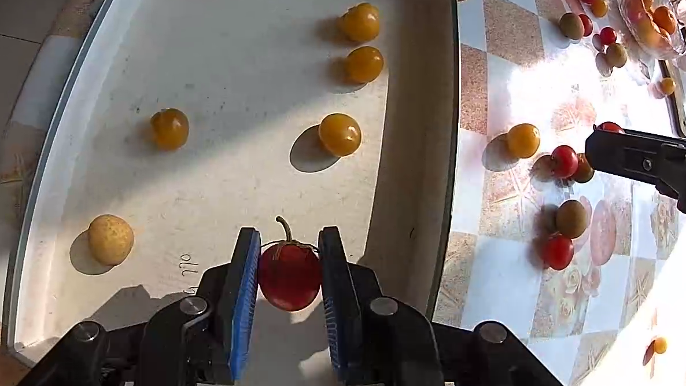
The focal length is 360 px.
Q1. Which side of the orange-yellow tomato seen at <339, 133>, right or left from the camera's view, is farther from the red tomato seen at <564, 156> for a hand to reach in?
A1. left

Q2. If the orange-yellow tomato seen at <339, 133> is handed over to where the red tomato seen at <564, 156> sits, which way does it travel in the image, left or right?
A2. right

